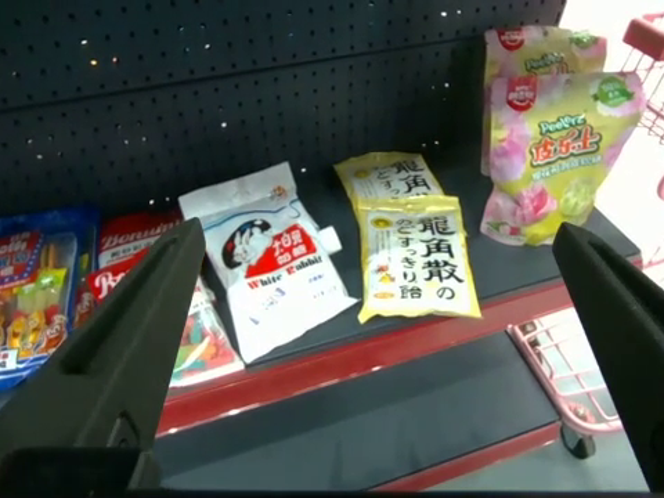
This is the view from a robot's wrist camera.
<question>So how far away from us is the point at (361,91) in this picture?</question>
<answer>61.0 centimetres</answer>
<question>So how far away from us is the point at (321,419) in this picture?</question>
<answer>80.2 centimetres</answer>
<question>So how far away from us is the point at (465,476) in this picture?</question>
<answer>84.1 centimetres</answer>
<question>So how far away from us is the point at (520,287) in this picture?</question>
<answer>52.9 centimetres</answer>
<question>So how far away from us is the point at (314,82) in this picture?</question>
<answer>58.2 centimetres</answer>
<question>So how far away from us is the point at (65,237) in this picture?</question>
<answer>54.7 centimetres</answer>
